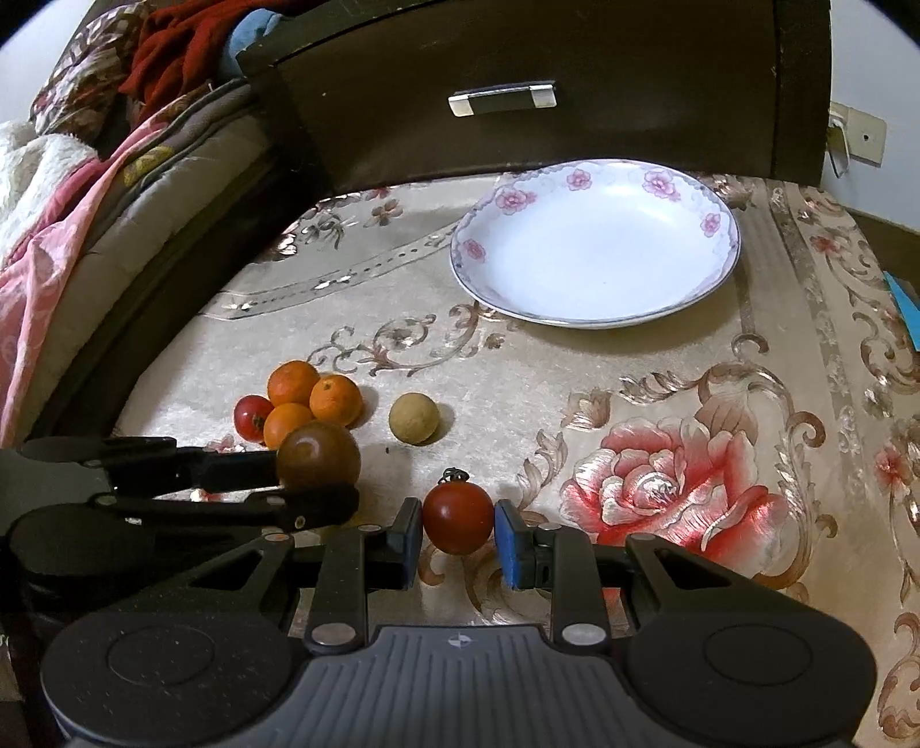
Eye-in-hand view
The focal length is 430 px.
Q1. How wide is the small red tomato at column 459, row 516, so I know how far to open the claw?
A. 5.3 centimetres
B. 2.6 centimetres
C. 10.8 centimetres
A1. B

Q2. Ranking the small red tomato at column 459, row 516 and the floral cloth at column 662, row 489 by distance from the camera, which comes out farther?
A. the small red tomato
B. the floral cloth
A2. B

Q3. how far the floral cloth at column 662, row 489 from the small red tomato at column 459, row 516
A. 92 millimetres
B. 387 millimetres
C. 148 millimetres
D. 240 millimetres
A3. A

